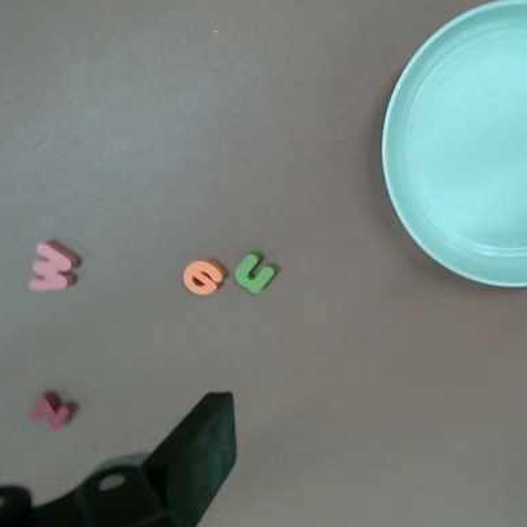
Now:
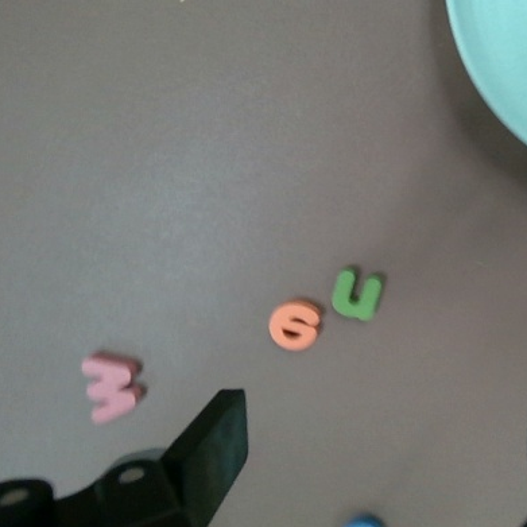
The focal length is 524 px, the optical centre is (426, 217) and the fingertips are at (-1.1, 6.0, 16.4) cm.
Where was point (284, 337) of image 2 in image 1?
[191, 282]
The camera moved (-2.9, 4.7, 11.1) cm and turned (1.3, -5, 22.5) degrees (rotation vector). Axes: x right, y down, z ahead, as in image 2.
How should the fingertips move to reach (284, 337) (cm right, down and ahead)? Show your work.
Same point in image 1: (191, 282)
Lens distortion: small
With the camera's turn undone = (191, 282) rotated by (-1.3, 5, -22.5) degrees = (285, 366)
Disparity in y = 366 - 337 = 29 px
Pixels from centre = 366 - 217 = 149 px
Depth = (focal length * move down - pixels from centre * move ahead) / disparity = (524 * 4.7 - 149 * 11.1) / 29 = (2462.8 - 1653.9) / 29 = 808.9 / 29 = 27.9 cm
Right of the camera = (x - centre x) * depth / focal length = (284 - 426) * 27.9 / 524 = -7.6 cm
Down from the camera = (y - centre y) * depth / focal length = (337 - 217) * 27.9 / 524 = 6.4 cm
Offset = (right, down, depth) - fingertips = (-7.6, 6.4, 27.9) - (-1.1, 6.0, 16.4) = (-6.5, 0.4, 11.5) cm
Would closing now pinch that exact spot? no
